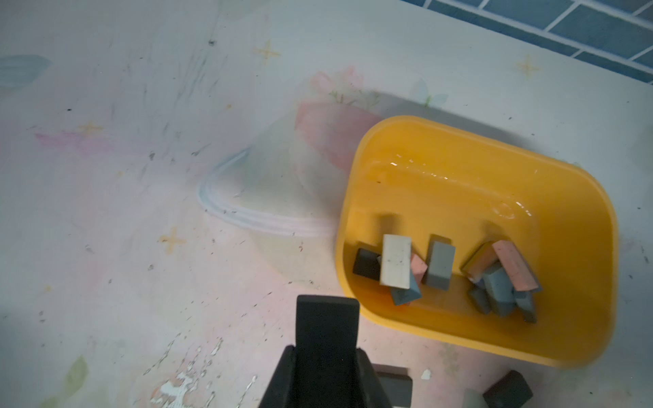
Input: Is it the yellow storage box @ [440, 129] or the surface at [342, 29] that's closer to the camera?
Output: The yellow storage box @ [440, 129].
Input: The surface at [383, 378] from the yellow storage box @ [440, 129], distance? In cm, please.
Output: Roughly 22.1 centimeters.
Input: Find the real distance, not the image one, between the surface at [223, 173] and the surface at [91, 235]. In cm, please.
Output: Roughly 13.3 centimeters.
